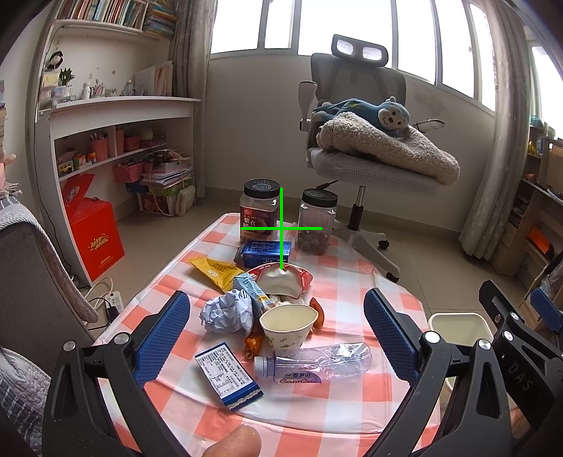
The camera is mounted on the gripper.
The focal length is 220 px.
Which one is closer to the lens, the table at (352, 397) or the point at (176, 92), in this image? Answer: the table at (352, 397)
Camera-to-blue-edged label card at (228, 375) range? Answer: around 255 mm
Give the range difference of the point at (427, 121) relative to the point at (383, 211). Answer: around -724 mm
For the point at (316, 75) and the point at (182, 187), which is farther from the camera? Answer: the point at (182, 187)
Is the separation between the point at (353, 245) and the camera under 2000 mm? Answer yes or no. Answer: yes
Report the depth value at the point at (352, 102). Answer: around 650 mm
